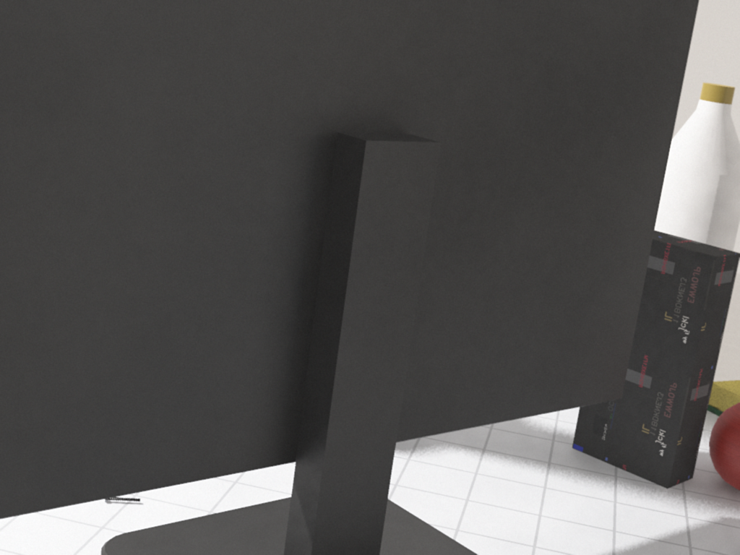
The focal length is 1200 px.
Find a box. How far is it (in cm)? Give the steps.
Position in the image: (666, 365)
Opposite edges: (629, 472), (679, 237)
Apparent span = √((679 − 629)² + (472 − 237)²) = 240 px
Physical span ≈ 19.7 cm
Depth = focal length × physical span / apparent span = 1200 × 19.7 / 240 = 98.5 cm
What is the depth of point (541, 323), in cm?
82.1
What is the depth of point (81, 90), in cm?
55.7
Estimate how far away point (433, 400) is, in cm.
77.1
